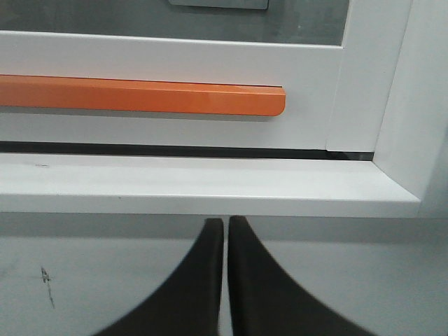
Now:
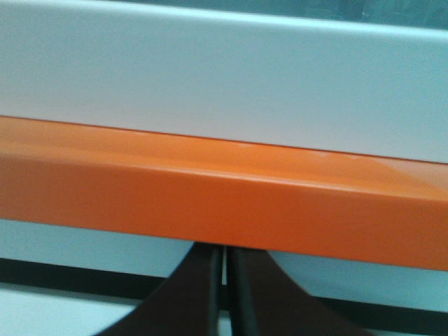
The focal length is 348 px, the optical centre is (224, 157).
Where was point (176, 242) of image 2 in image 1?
[145, 129]
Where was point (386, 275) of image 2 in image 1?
[234, 134]
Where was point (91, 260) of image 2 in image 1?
[105, 142]
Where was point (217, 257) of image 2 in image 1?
on the gripper
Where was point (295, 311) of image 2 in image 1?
on the gripper
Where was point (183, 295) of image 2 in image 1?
on the gripper
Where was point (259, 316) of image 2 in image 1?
on the gripper
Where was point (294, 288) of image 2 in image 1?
on the gripper
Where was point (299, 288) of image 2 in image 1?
on the gripper
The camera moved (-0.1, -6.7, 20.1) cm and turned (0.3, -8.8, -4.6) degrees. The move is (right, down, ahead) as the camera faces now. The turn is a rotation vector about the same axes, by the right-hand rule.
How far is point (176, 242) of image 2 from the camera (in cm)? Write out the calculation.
Same point in image 1: (145, 129)
Lens distortion: small
Corrected for the turn = (145, 129) rotated by (-0.3, 8.8, 4.6) degrees = (202, 127)
Shift in y = 127 - 242 = -115 px
Pixels from centre = 127 - 157 = -30 px
Depth = (focal length × move down - pixels from centre × move ahead) / shift = (348 × (-6.7) - (-30) × 20.1) / (-115) = (-2331.6 - (-603)) / (-115) = -1728.6 / (-115) = 15.0 cm
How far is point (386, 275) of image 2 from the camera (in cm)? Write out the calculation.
Same point in image 1: (234, 134)
Lens distortion: small
Corrected for the turn = (234, 134) rotated by (-0.3, 8.8, 4.6) degrees = (290, 139)
Shift in y = 139 - 275 = -136 px
Pixels from centre = 139 - 157 = -18 px
Depth = (focal length × move down - pixels from centre × move ahead) / shift = (348 × (-6.7) - (-18) × 20.1) / (-136) = (-2331.6 - (-361.8)) / (-136) = -1969.8 / (-136) = 14.5 cm
